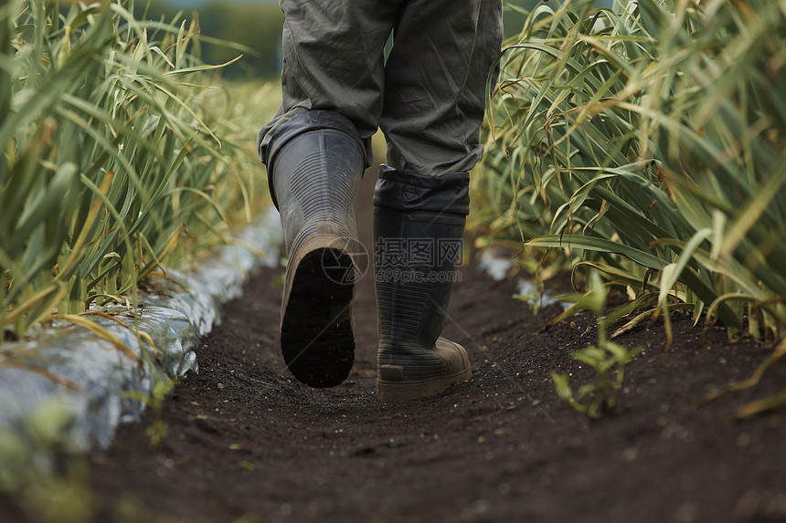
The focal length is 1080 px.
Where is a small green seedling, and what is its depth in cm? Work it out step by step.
Pixel: (597, 360)
Endpoints: (593, 418), (599, 276)
Span in pixels = √((599 - 593)² + (418 - 276)²) = 142 px
Physical span ≈ 17.9 cm
Depth = focal length · physical span / span in pixels = 1080 · 17.9 / 142 = 136.1 cm
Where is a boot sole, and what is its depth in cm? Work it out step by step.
Pixel: (319, 314)
Endpoints: (317, 387), (319, 237)
Span in pixels = √((319 - 317)² + (387 - 237)²) = 150 px
Physical span ≈ 21.9 cm
Depth = focal length · physical span / span in pixels = 1080 · 21.9 / 150 = 157.7 cm
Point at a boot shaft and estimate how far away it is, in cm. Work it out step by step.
Pixel: (416, 257)
Endpoints: (399, 360), (425, 177)
Span in pixels = √((425 - 399)² + (360 - 177)²) = 185 px
Physical span ≈ 29.8 cm
Depth = focal length · physical span / span in pixels = 1080 · 29.8 / 185 = 174.0 cm
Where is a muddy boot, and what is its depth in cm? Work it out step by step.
Pixel: (316, 242)
Endpoints: (313, 110), (319, 384)
Span in pixels = √((319 - 313)² + (384 - 110)²) = 274 px
Physical span ≈ 40.5 cm
Depth = focal length · physical span / span in pixels = 1080 · 40.5 / 274 = 159.6 cm
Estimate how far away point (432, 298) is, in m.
1.76
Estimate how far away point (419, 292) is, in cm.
174.6
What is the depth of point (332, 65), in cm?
164.6
